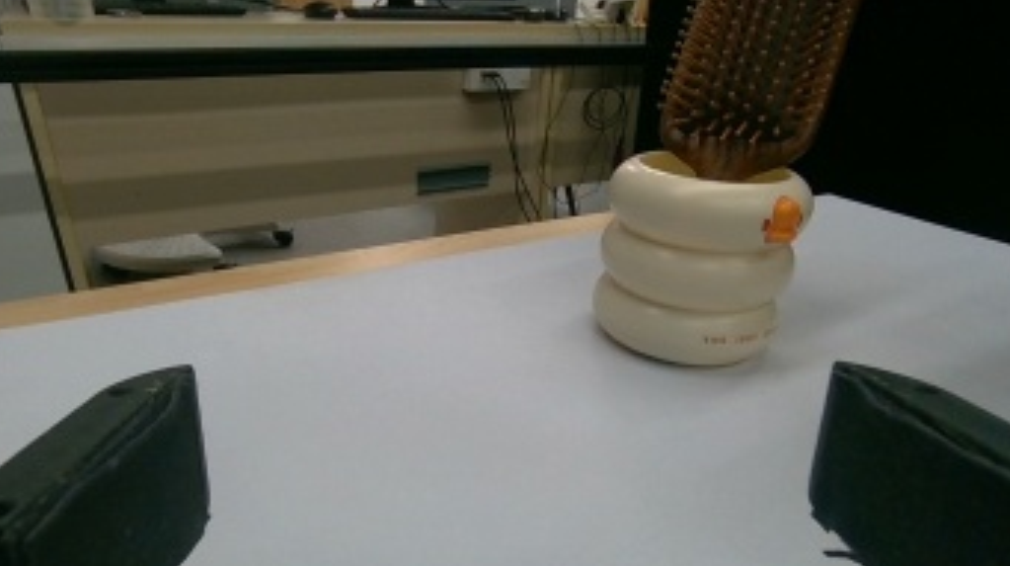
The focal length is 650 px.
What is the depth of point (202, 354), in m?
0.352
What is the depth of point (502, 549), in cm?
23.1
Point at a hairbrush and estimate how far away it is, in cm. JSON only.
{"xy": [750, 84], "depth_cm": 33.7}
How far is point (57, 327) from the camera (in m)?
0.375
